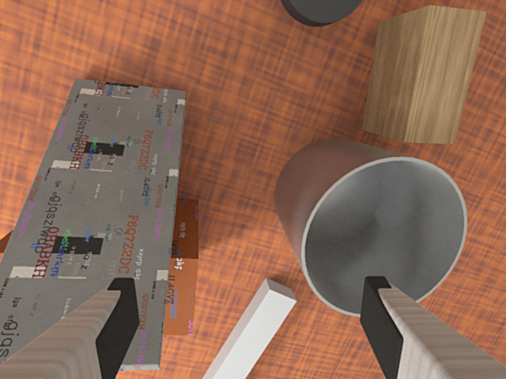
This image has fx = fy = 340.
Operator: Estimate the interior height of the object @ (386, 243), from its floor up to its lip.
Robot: 9.4 centimeters
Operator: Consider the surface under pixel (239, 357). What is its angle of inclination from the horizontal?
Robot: 0°
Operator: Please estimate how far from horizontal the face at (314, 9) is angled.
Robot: 0°
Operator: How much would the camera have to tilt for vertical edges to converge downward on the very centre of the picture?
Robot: 20°
